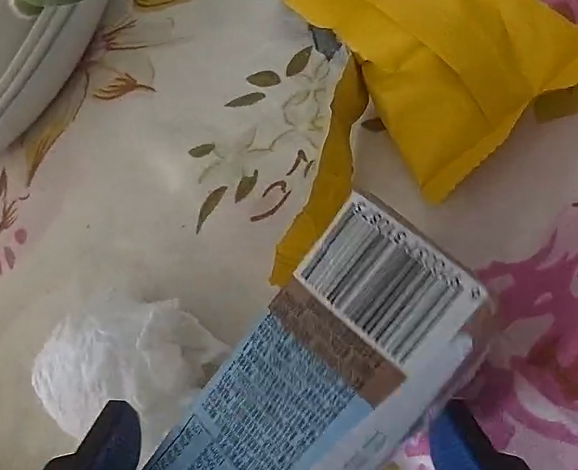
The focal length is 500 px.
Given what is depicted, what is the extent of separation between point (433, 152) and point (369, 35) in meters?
0.040

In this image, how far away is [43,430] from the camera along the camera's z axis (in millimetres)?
172

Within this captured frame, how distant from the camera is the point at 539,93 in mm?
123

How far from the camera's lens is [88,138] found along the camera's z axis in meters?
0.206

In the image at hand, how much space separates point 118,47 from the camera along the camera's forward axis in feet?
0.706

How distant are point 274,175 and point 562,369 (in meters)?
0.104

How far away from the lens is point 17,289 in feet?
0.654

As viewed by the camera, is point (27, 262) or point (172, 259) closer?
point (172, 259)

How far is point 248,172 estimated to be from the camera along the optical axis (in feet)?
0.541

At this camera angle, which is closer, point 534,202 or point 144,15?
point 534,202

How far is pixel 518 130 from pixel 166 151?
4.86 inches

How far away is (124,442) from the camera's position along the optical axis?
0.312 ft

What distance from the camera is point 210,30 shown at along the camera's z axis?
0.193m

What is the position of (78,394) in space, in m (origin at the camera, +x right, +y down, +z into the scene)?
(-0.064, 0.047, 0.137)

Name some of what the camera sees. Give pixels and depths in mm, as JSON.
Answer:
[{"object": "blue carton", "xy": [286, 421], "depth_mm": 89}]

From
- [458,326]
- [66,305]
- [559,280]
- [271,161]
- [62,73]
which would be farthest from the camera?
[62,73]

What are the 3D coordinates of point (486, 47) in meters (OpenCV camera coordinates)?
(0.055, -0.054, 0.126)

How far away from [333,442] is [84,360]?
8.6cm
